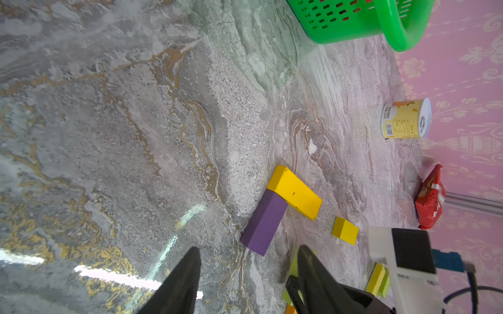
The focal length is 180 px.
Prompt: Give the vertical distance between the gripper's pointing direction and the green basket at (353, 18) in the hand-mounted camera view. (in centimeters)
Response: 12.0 up

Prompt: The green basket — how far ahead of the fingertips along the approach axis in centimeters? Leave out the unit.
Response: 14.1

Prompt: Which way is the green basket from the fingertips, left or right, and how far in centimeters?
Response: 9.9 right

